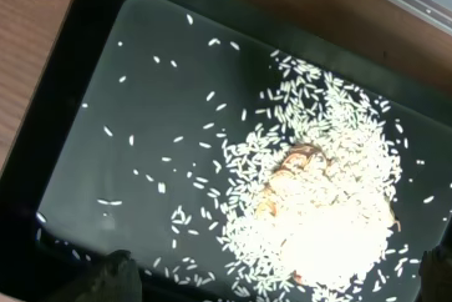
How far does the camera sit from the black tray located at (26, 263)? approximately 0.233 meters
Need to know: does aligning with the black tray located at (26, 263) require a leftward move of the jaws? (yes/no) yes
